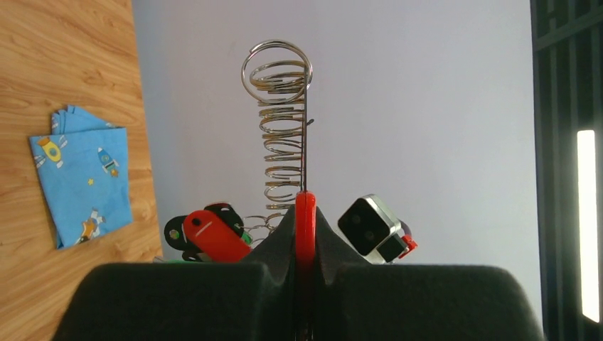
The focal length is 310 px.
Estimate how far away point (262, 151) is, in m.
0.760
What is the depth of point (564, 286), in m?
2.060
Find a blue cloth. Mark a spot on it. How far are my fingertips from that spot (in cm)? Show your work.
Where the fingertips would meet: at (305, 211), depth ≈ 14.9 cm
Blue cloth: at (80, 154), depth ≈ 46.9 cm
Ahead = object depth - fingertip depth = 46.9 - 14.9 = 32.0 cm
Right of the fingertips ≈ -34.9 cm
Down from the fingertips ≈ -4.8 cm
Distance = √(ahead² + right² + down²) = √(32.0² + (-34.9)² + (-4.8)²) = 47.6 cm
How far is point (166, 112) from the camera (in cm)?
75.1
